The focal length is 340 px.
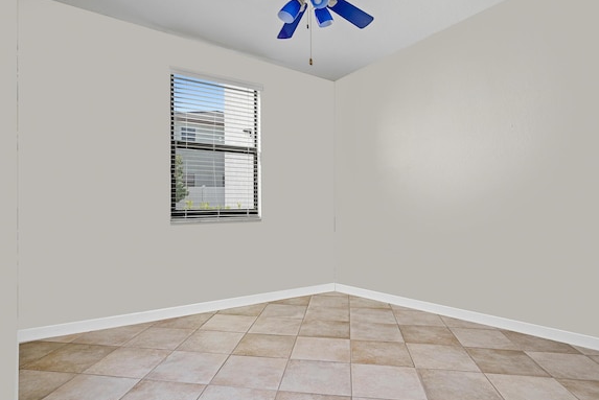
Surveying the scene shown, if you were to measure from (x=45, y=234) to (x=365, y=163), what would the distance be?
2900 mm

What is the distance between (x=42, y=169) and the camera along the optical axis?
7.90 feet

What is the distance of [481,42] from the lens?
9.15ft

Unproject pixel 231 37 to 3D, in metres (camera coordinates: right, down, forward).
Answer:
(-0.64, -1.53, 3.17)

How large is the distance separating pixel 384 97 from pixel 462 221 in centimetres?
148

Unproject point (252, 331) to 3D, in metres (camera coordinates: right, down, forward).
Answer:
(-0.37, 1.03, 2.60)

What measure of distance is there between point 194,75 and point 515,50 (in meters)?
2.67

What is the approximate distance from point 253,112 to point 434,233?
2128 millimetres

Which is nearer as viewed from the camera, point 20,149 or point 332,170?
point 20,149

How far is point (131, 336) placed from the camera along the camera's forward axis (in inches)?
97.1

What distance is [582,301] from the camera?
2.26 m

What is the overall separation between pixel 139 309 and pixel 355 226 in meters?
2.26

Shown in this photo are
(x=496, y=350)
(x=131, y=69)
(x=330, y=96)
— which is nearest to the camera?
(x=496, y=350)

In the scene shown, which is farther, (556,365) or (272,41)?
(272,41)

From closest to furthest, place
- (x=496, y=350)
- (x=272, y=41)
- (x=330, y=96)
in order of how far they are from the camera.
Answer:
(x=496, y=350) < (x=272, y=41) < (x=330, y=96)

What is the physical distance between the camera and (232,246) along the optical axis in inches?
129

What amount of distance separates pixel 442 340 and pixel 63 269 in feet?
9.25

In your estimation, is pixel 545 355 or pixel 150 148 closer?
pixel 545 355

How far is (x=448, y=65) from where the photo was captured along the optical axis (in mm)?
2990

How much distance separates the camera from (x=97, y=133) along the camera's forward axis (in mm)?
2601

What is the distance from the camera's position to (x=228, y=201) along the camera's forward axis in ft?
10.9

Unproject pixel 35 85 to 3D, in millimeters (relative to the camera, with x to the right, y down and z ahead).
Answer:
(-1871, -813, 2387)

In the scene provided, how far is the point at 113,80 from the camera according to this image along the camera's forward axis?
2.66 meters
